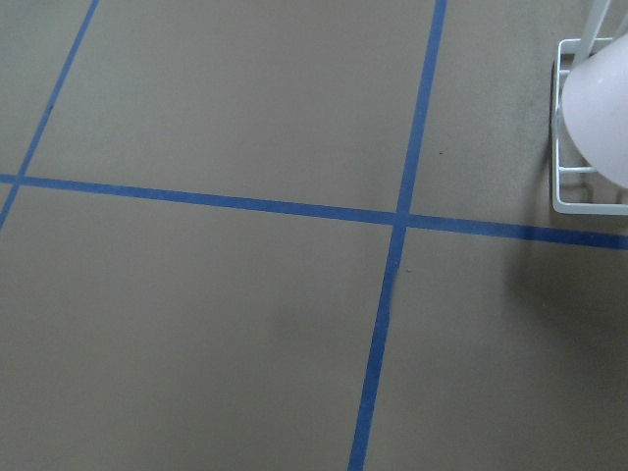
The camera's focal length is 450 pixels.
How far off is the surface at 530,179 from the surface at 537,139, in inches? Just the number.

1.2

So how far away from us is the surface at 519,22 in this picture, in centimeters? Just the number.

36.2

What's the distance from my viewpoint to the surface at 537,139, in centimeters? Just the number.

32.6

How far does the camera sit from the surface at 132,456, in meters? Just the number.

0.332

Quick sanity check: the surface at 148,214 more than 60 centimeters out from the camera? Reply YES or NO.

NO.

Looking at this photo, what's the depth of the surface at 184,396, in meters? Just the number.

0.336

